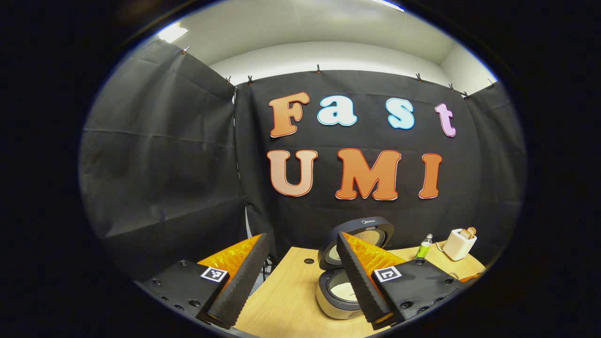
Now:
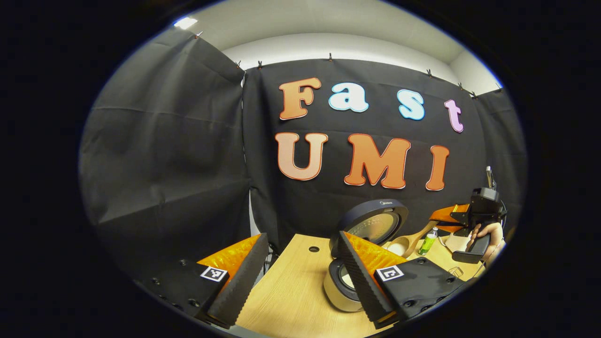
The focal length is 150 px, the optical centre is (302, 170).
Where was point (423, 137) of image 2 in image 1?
[414, 146]
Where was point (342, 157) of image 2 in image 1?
[333, 172]
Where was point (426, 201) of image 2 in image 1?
[420, 210]
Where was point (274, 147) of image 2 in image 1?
[267, 165]
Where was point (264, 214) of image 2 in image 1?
[261, 229]
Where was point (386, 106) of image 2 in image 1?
[375, 118]
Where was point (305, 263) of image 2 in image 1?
[300, 274]
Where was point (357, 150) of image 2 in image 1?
[347, 165]
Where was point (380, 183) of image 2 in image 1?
[371, 196]
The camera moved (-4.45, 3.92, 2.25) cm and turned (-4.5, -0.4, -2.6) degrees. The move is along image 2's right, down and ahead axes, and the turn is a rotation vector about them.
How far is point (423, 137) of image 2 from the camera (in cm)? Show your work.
Same point in image 1: (414, 146)
Lens distortion: too large to triangulate
Estimated depth ≈ 66.6 cm
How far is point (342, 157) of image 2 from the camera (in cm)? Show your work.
Same point in image 1: (333, 172)
Lens distortion: small
With the camera's turn undone = (333, 172) rotated by (4.5, 0.4, 2.6) degrees = (334, 162)
Disparity in x = 334 - 342 = -8 px, too small to triangulate
Estimated depth ≈ 83.1 cm
